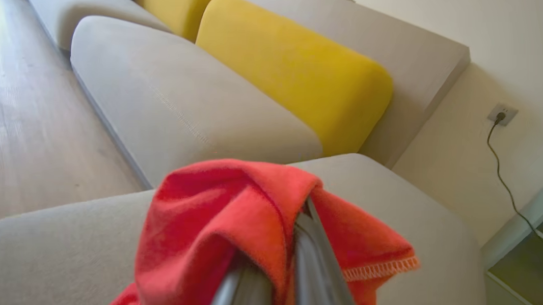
From this vantage point, how far off is the surface at column 5, row 102?
Answer:
0.902 m
How far away from the viewer does the surface at column 396, row 87 sit?
Answer:
1.010 m
which is nearer, the surface at column 15, row 285 or the surface at column 436, row 187
Answer:
the surface at column 15, row 285
Range to the surface at column 514, row 163?
Answer:
0.951 m
Along the viewing direction, how far away is the surface at column 541, row 196?
Answer:
0.891 m
Say the depth of the surface at column 74, row 249.
Answer:
0.260 m
Let me check the distance from the surface at column 5, row 102 to the surface at column 514, row 163.
Answer:
1.966 m
need distance the surface at column 15, row 285 to the surface at column 74, row 249
Answer:
0.051 m
